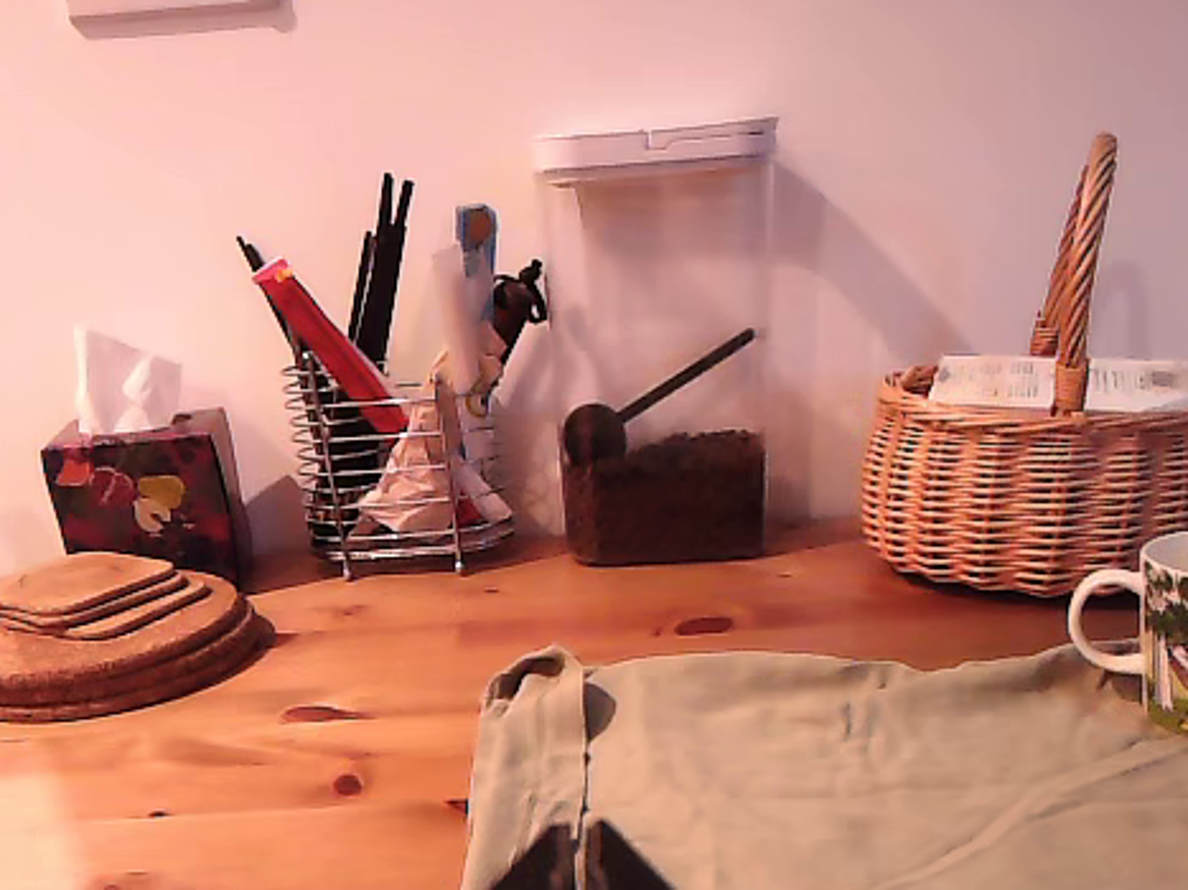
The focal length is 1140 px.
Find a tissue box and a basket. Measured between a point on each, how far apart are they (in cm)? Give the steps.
Tissue box: at (156, 492), depth ≈ 80.5 cm
Basket: at (993, 499), depth ≈ 67.8 cm
Difference in the image plane ≈ 53.4 cm
Depth difference = 80.5 - 67.8 = 12.7 cm
Straight-line distance = sqrt(difference in the image plane^2 + depth difference^2) = sqrt(53.4^2 + 12.7^2) = 54.9 cm
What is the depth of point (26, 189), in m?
0.83
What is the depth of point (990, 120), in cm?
78.1
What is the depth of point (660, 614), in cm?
74.3
